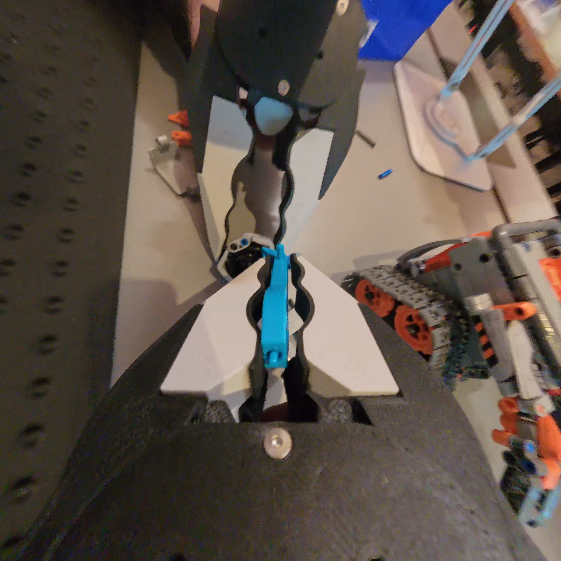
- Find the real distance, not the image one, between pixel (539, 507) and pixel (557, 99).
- about 200.5 cm
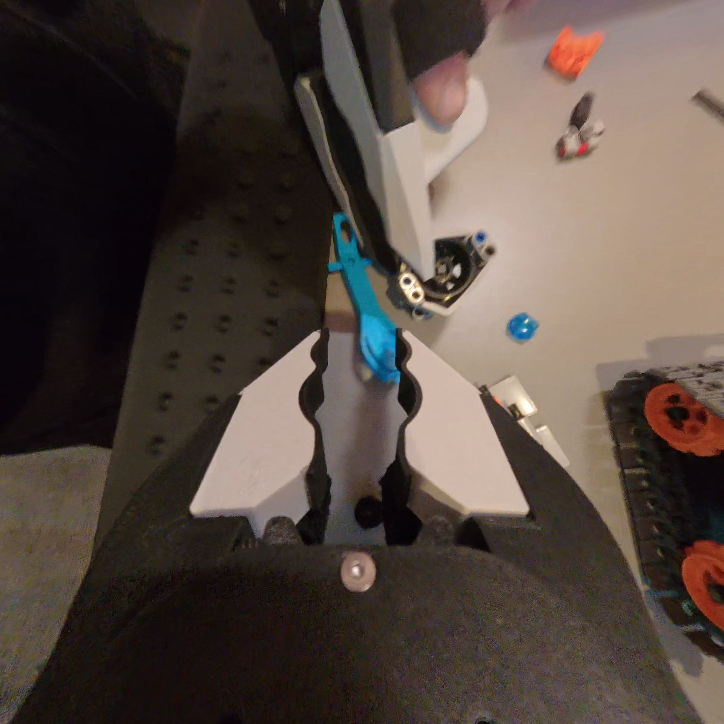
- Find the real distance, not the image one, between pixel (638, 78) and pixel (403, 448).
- about 31.8 cm
